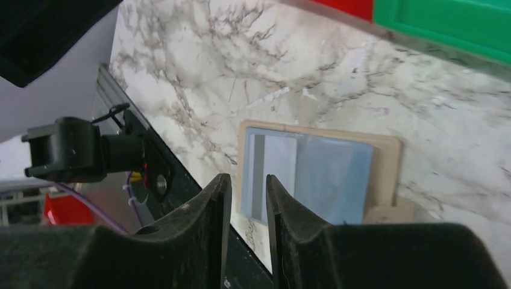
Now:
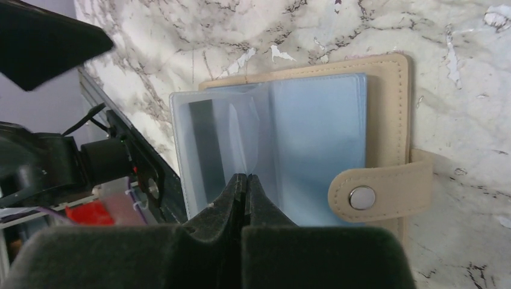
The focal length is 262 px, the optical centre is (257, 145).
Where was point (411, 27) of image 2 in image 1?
[395, 96]
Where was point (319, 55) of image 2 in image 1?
[336, 100]
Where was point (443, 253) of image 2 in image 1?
hidden
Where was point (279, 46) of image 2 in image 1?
[309, 89]
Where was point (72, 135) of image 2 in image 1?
[97, 125]
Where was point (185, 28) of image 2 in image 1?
[233, 61]
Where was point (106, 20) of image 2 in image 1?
[152, 36]
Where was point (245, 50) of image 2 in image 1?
[281, 87]
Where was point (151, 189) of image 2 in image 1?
[160, 184]
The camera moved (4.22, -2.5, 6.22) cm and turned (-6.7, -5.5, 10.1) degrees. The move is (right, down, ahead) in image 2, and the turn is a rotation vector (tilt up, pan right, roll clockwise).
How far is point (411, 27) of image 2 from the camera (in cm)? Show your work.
Same point in image 1: (395, 96)
Lens distortion: small
With the camera's turn undone = (395, 96) rotated by (6.7, 5.5, -10.1) degrees = (420, 31)
Disparity in x = 420 − 411 = 9 px, too small to triangulate
Depth by eye ≈ 10.4 cm
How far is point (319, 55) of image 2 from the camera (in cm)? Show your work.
Same point in image 1: (336, 100)
Lens distortion: small
With the camera's turn undone = (336, 100) rotated by (6.7, 5.5, -10.1) degrees = (355, 49)
Disparity in x = 355 − 319 = 36 px
Pixels from centre = 355 − 257 = 98 px
Depth = (focal length × move right − pixels from centre × move ahead) / disparity = (262 × 4.22 − 98 × 6.22) / 36 = (1105.64 − 609.56) / 36 = 496.08 / 36 = 13.8 cm
